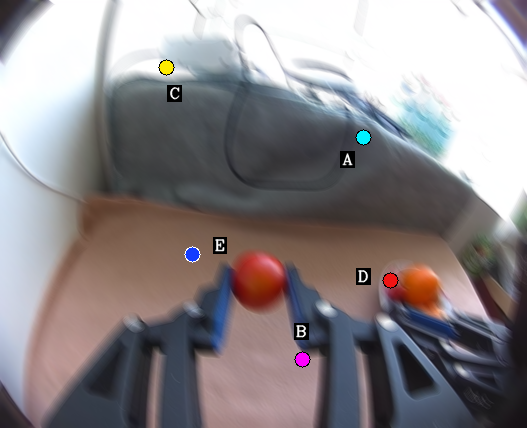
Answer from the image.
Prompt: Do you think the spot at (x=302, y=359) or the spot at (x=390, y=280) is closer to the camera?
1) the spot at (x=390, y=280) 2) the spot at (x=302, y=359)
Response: 2

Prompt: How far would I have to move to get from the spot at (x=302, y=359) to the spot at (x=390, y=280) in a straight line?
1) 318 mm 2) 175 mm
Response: 2

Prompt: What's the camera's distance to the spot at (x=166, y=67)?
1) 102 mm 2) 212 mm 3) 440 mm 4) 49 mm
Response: 2

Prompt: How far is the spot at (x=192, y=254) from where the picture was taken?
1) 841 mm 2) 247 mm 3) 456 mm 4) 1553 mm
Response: 2

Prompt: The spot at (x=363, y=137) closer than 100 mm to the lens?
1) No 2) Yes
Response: 1

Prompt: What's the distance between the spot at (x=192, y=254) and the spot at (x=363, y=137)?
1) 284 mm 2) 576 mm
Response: 1

